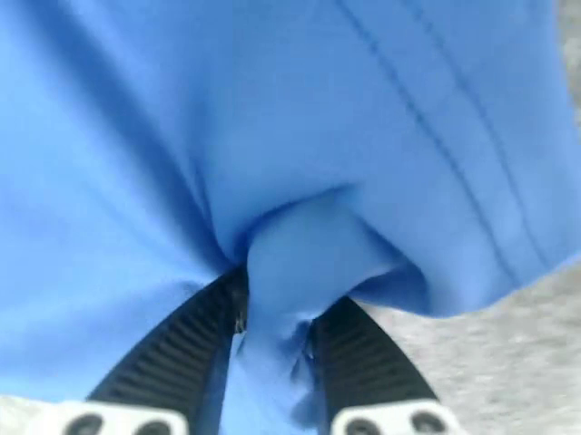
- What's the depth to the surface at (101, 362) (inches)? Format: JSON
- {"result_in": 5.7}
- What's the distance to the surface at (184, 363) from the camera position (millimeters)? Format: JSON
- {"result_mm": 91}
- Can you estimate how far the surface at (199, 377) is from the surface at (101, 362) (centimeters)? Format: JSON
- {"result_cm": 7.7}
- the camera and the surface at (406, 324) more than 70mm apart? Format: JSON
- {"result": true}
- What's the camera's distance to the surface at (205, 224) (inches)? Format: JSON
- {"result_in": 4.7}
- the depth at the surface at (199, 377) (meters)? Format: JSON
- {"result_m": 0.088}
